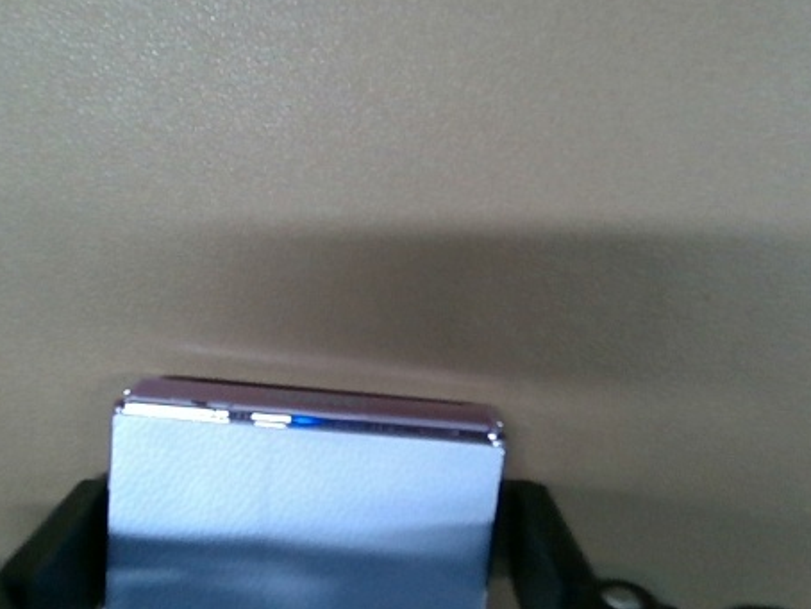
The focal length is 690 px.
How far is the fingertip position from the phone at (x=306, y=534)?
1.2 in
